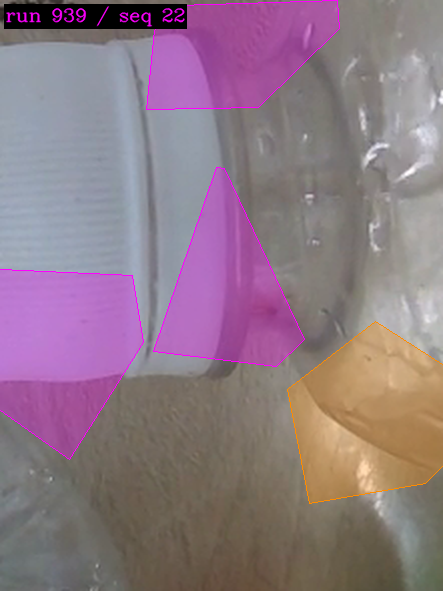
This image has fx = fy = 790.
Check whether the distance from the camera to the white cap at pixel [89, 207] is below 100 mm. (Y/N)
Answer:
Y
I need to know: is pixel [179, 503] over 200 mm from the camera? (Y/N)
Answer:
N
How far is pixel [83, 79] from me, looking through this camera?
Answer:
about 64 mm
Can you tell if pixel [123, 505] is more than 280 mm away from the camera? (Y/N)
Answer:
N
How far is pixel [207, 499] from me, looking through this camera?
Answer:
about 120 mm
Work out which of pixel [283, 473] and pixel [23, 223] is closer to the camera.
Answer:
pixel [23, 223]
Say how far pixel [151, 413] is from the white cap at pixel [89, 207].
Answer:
about 58 mm
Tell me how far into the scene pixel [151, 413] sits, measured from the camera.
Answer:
about 114 mm
